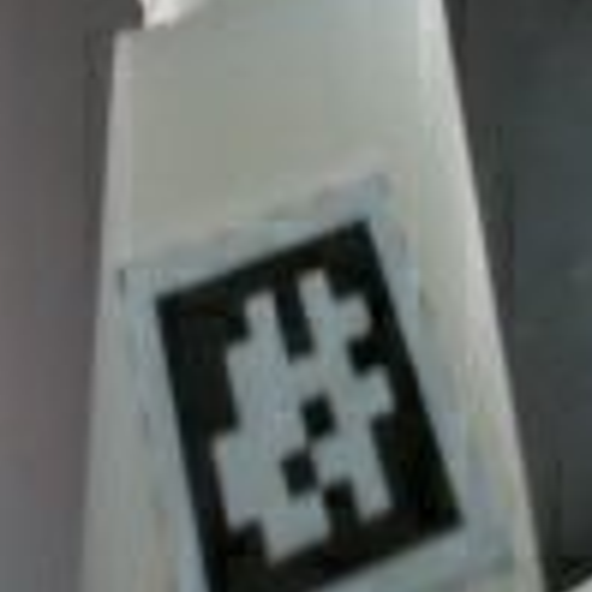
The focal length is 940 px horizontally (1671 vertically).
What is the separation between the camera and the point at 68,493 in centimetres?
22.9

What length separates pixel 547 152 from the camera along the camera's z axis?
0.221 metres

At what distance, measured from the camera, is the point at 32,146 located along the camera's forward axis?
0.195 meters

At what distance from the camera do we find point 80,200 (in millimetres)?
202

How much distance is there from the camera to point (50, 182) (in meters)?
0.199

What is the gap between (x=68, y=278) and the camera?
20.8 centimetres

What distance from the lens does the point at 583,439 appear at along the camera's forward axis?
0.835 feet

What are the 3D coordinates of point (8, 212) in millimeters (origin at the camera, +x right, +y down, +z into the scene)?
(-62, -10, 200)

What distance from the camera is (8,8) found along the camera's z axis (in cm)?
18.4

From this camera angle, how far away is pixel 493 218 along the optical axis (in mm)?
225
